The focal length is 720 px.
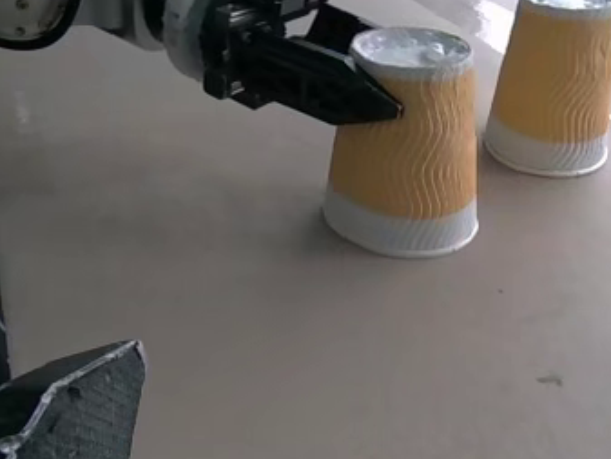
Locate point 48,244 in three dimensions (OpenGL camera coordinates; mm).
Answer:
(-124, -7, -351)

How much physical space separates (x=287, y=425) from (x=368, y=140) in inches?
5.28

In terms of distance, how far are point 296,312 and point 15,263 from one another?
13.6 centimetres

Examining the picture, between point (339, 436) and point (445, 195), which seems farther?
point (445, 195)

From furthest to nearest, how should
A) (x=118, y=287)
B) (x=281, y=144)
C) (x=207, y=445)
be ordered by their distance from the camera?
(x=281, y=144) > (x=118, y=287) > (x=207, y=445)

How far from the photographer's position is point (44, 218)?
36.9 cm

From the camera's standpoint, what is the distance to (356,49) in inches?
12.49

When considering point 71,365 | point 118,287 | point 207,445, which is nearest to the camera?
point 71,365

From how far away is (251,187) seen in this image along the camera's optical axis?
1.306 ft

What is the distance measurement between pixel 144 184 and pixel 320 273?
0.123 meters

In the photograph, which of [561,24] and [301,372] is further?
[561,24]

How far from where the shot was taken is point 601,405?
0.864ft

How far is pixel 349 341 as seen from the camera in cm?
29.7

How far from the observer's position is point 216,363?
286mm

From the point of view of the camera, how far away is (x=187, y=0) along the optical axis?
0.324m

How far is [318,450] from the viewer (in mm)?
250

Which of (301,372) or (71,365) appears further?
(301,372)

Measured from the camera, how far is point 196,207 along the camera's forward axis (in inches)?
15.00

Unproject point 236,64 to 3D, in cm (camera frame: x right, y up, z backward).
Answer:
(-3.0, 7.2, -32.3)

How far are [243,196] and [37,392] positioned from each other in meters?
0.317

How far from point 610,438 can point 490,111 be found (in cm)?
23.2

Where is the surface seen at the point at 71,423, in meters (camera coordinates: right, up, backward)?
(-0.025, -0.021, -0.078)

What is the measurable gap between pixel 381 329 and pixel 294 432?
6.7 cm
